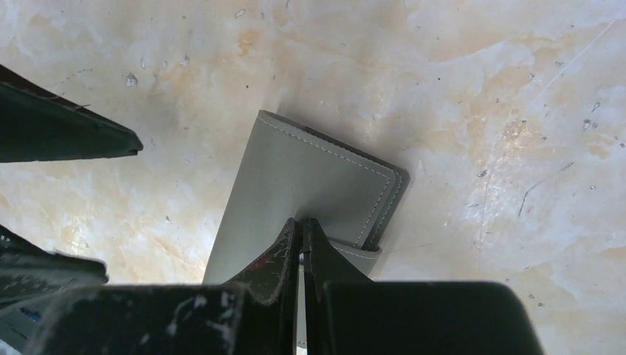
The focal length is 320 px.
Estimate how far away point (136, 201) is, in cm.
21.8
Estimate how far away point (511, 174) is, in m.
0.141
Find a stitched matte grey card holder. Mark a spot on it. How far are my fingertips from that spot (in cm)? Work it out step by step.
Where the fingertips would meet: pixel (304, 223), depth ≈ 14.9 cm
Stitched matte grey card holder: pixel (307, 177), depth ≈ 14.8 cm
Forward = object depth - fingertip depth = 14.8 - 14.9 = -0.1 cm
Right of the fingertips ≈ 0.1 cm
Down from the fingertips ≈ -2.2 cm
Total distance = √(forward² + right² + down²) = √((-0.1)² + 0.1² + (-2.2)²) = 2.2 cm
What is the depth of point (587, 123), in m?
0.128
